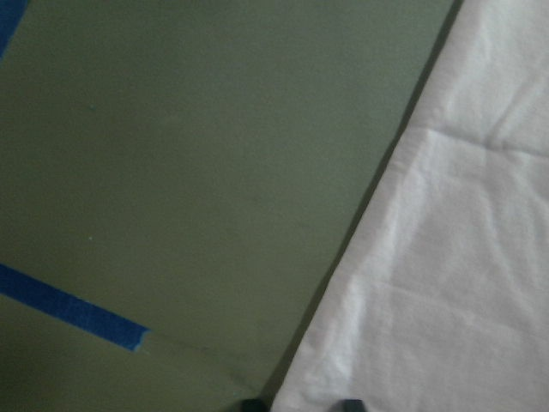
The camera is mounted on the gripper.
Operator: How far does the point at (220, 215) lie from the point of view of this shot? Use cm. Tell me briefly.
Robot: The estimated depth of the point at (220, 215) from the camera is 14.8 centimetres.
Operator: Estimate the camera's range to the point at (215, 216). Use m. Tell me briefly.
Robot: From the viewpoint of this photo, the point at (215, 216) is 0.148 metres away.
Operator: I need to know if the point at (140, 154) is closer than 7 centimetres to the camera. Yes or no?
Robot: No.
